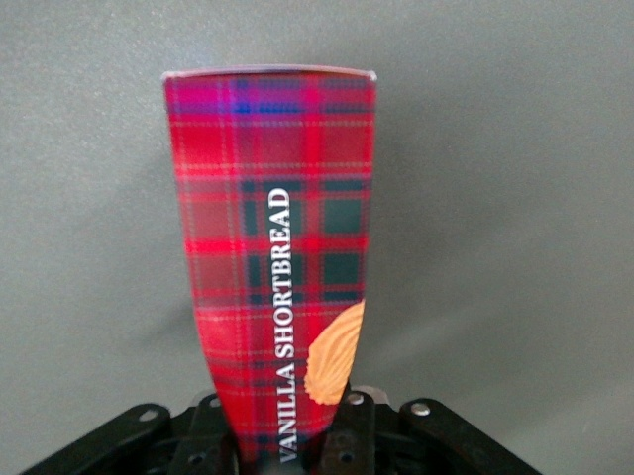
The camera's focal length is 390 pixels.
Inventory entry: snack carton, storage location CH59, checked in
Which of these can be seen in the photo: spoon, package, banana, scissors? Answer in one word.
Package
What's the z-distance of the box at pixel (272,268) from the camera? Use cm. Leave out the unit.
8.3
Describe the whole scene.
A gripper with black fingers is at the bottom of the view, with a red tartan package standing up between them. The package has white lettering running up its side and a picture of a biscuit. Behind it is a plain grey surface.
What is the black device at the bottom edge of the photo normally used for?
It is a gripper, used for grasping and holding objects.
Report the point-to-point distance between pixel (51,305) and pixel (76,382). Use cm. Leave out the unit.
4.7
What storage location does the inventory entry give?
The storage location given is CH59.
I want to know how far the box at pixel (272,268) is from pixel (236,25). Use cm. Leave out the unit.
12.3
